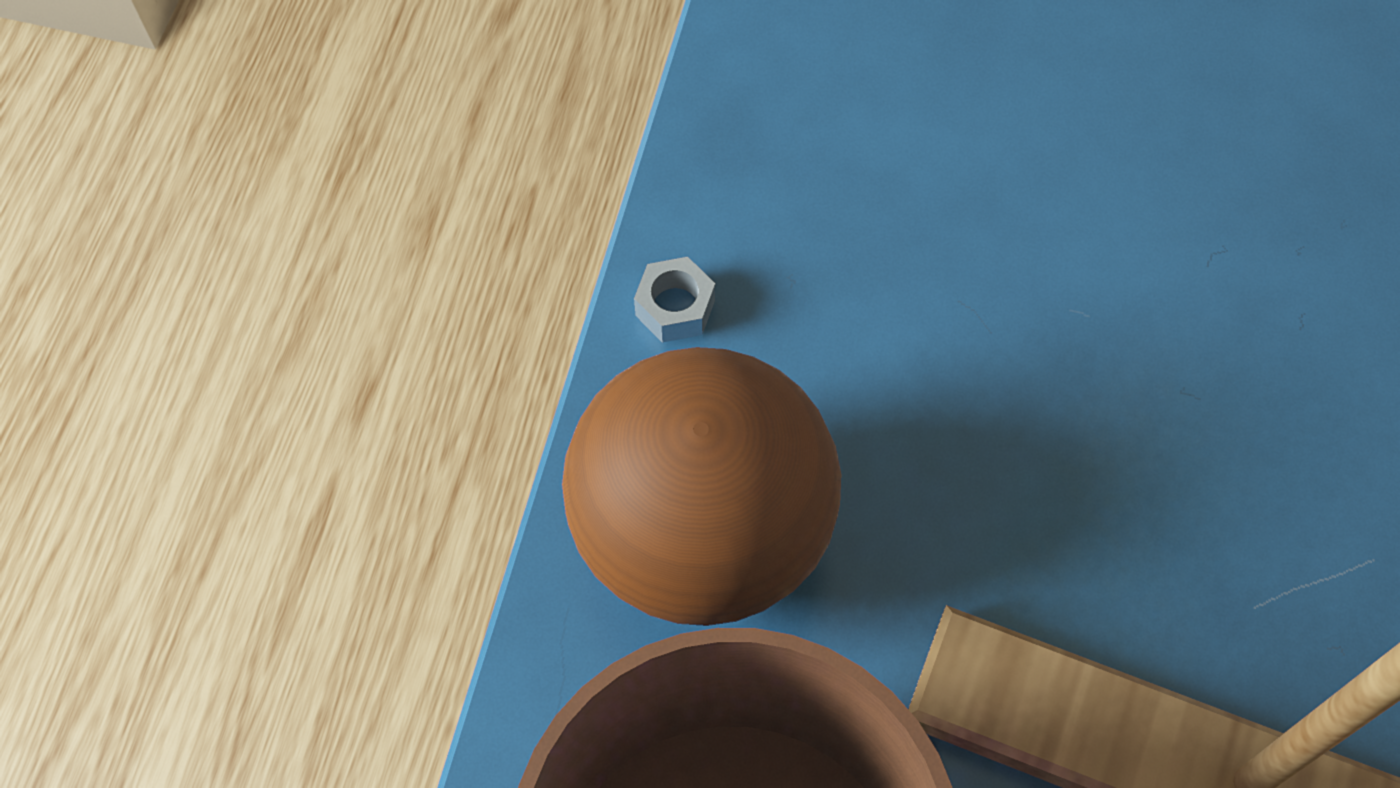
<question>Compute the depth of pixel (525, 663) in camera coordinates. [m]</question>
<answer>0.420</answer>
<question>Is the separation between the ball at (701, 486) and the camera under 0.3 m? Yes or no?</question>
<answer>No.</answer>
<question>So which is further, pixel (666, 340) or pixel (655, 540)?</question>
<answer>pixel (666, 340)</answer>
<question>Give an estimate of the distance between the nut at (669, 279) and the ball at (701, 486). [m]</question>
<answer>0.104</answer>
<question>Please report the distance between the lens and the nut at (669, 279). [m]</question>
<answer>0.460</answer>
